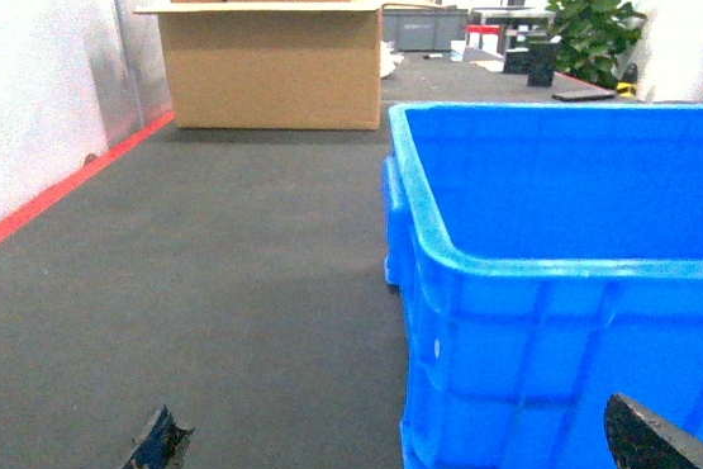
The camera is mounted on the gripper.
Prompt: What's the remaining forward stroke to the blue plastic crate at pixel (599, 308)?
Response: 4.4 in ahead.

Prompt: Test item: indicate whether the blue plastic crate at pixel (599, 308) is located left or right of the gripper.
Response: Right, as far as I can tell.

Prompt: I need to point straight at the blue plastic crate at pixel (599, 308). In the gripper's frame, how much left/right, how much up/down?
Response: It's 4.0 in to the right and 1.7 in down in the gripper's frame.

